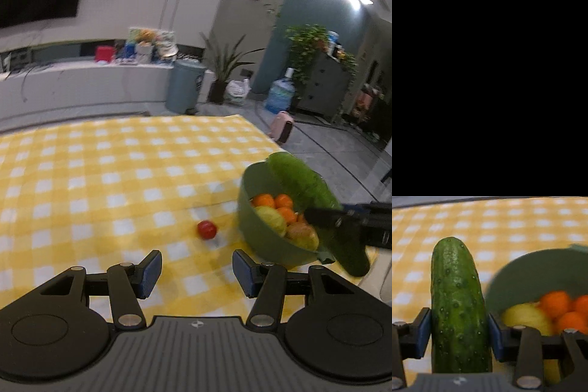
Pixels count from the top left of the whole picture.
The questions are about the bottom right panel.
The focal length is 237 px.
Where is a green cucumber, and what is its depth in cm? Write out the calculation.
Position in the image: (456, 296)
Edges: (431, 305), (484, 304)
Span in the image = sqrt((484 - 431)^2 + (305 - 304)^2) = 53 px
Physical span ≈ 3.1 cm
Distance from the camera = focal length * physical span / span in the image = 237 * 3.1 / 53 = 13.9 cm
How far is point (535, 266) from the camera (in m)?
0.308
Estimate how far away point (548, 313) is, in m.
0.288
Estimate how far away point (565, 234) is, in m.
0.461
